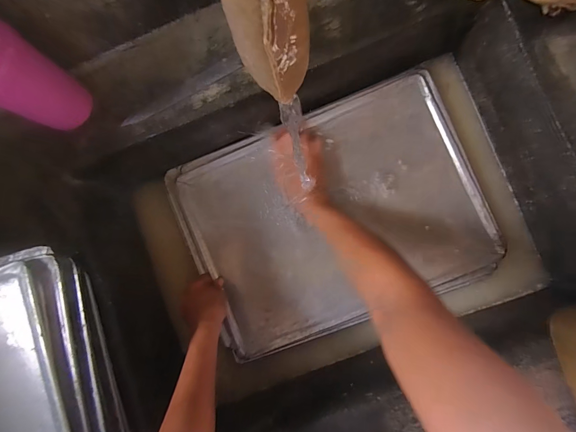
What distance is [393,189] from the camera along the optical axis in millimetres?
520

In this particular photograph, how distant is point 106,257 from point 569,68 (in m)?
0.668

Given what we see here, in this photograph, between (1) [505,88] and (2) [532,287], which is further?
(2) [532,287]

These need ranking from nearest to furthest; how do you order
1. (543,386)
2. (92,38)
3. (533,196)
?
1. (543,386)
2. (92,38)
3. (533,196)

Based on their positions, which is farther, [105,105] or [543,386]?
[105,105]

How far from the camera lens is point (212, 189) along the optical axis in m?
0.545

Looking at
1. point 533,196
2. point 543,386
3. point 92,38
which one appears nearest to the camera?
point 543,386

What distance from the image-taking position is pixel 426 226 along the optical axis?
20.18 inches

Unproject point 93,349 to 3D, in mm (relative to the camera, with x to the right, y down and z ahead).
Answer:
(-227, 156, 366)

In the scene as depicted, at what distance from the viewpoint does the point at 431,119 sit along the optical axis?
0.516 m

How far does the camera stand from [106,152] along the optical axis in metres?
0.446

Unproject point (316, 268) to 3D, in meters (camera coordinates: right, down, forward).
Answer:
(0.047, 0.087, 0.524)

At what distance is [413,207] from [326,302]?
21.2 centimetres

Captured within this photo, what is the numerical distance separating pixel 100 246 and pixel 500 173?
63.9cm

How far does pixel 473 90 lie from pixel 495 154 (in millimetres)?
113

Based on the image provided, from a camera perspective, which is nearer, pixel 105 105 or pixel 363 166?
pixel 105 105

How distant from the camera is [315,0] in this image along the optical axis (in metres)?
0.420

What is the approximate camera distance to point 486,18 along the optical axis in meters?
0.431

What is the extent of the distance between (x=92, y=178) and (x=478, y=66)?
60.4 centimetres

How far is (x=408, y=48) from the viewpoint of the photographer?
1.572ft

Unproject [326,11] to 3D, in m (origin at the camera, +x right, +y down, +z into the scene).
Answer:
(0.052, -0.276, 0.421)

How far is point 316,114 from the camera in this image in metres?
0.532

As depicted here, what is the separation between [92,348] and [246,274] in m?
0.239
